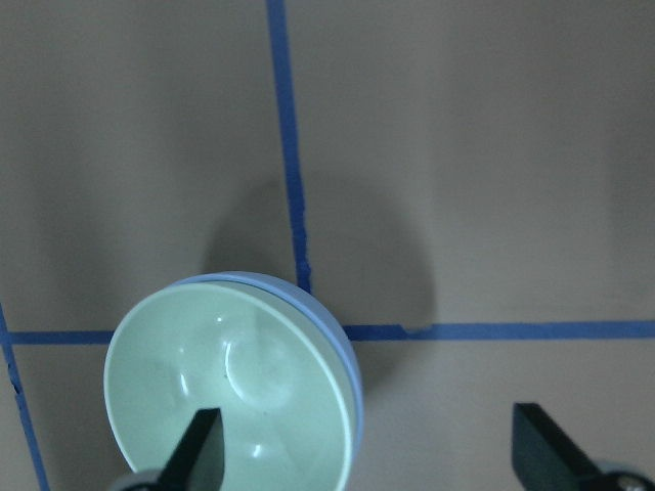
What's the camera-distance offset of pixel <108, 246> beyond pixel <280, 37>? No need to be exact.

6 cm

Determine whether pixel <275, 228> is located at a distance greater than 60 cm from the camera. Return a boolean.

False

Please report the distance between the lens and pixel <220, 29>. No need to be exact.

26 cm

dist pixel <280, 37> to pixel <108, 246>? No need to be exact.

17 cm

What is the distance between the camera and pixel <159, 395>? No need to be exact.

26 cm

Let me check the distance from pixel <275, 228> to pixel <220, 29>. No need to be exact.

11 cm

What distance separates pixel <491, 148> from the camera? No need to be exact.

24 cm

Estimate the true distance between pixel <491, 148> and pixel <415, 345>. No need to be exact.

11 cm

